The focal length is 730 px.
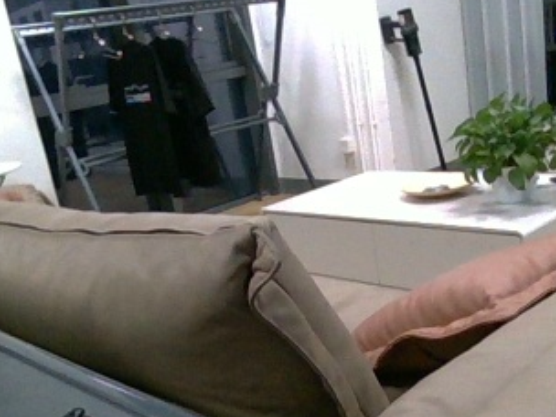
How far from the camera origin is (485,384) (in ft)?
2.205

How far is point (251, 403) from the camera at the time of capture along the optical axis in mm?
692

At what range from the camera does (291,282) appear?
682 millimetres

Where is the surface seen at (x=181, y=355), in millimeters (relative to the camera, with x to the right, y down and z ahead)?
(-91, 140, 686)

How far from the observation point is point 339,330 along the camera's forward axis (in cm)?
75.3

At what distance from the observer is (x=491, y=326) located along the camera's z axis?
954mm

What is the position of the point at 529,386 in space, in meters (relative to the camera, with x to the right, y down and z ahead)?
(0.223, 0.157, 0.624)

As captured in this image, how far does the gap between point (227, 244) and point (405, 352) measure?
513mm

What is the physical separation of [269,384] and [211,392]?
5.8 cm

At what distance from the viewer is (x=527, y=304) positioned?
954 mm

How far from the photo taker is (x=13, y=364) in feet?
1.842

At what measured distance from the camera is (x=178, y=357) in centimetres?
68.8

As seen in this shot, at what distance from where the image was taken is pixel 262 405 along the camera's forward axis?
2.268ft

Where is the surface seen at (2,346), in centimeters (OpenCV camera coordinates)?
(-22.5, 11.3, 59.8)
